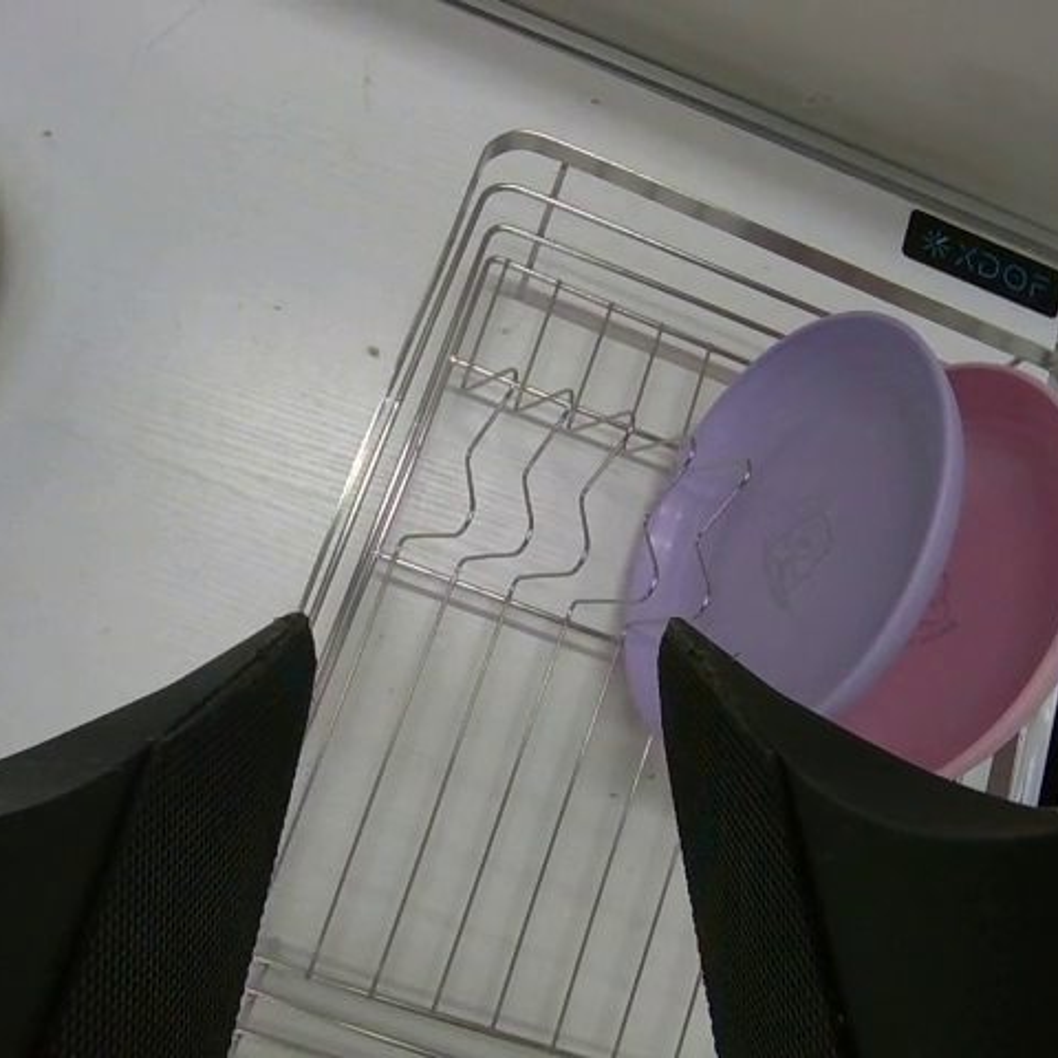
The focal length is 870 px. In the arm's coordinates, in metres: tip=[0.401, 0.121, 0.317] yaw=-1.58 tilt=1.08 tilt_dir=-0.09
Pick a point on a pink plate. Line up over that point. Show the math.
Pink plate: pixel (988, 655)
Going straight down, the gripper lands at: (422, 685)
Offset right in the picture ≈ 0.201 m
Offset up in the picture ≈ 0.008 m
Picture right, in the arm's axes = (cos(yaw), sin(yaw)) = (cos(-1.58), sin(-1.58)) = (-0.009, -1.000)
Picture up, in the arm's axes = (-sin(yaw), cos(yaw)) = (1.000, -0.009)
Move = offset right × picture right + offset up × picture up = 0.201 × (-0.009, -1.000) + 0.008 × (1.000, -0.009) = (0.006, -0.201) m
New position = tip + move = (0.401, 0.121) + (0.006, -0.201) = (0.407, -0.080) m
Distance to move = √(0.006² + (-0.201)²) = 0.201 m
Lined up before the move (within 0.02 m)? 0.201 ≥ 0.02, so no
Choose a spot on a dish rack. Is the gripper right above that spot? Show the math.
Dish rack: pixel (479, 893)
Going straight down, the gripper lands at: (422, 685)
Offset right in the picture ≈ 0.031 m
Offset up in the picture ≈ -0.103 m
Picture right, in the arm's axes = (cos(yaw), sin(yaw)) = (cos(-1.58), sin(-1.58)) = (-0.009, -1.000)
Picture up, in the arm's axes = (-sin(yaw), cos(yaw)) = (1.000, -0.009)
Move = offset right × picture right + offset up × picture up = 0.031 × (-0.009, -1.000) + (-0.103) × (1.000, -0.009) = (-0.103, -0.030) m
New position = tip + move = (0.401, 0.121) + (-0.103, -0.030) = (0.298, 0.091) m
Distance to move = √((-0.103)² + (-0.030)²) = 0.107 m
Lined up (within 0.02 m)? 0.107 ≥ 0.02, so no
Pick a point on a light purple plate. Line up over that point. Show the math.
Light purple plate: pixel (801, 530)
Going straight down, the gripper lands at: (422, 685)
Offset right in the picture ≈ 0.156 m
Offset up in the picture ≈ 0.064 m
Picture right, in the arm's axes = (cos(yaw), sin(yaw)) = (cos(-1.58), sin(-1.58)) = (-0.009, -1.000)
Picture up, in the arm's axes = (-sin(yaw), cos(yaw)) = (1.000, -0.009)
Move = offset right × picture right + offset up × picture up = 0.156 × (-0.009, -1.000) + 0.064 × (1.000, -0.009) = (0.063, -0.157) m
New position = tip + move = (0.401, 0.121) + (0.063, -0.157) = (0.464, -0.036) m
Distance to move = √(0.063² + (-0.157)²) = 0.169 m
Lined up before the move (within 0.02 m)? 0.169 ≥ 0.02, so no
